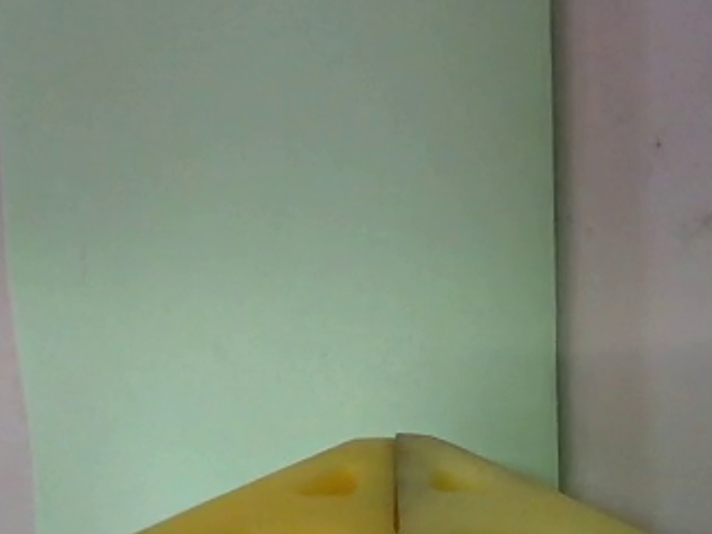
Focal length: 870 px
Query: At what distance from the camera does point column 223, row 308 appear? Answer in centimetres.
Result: about 12.7 centimetres
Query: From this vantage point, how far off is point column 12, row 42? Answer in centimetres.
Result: about 14.1 centimetres
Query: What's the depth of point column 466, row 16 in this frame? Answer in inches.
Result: about 3.9 inches
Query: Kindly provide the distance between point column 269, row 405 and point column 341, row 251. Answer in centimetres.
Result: about 2.6 centimetres
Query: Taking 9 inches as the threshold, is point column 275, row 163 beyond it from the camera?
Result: nope
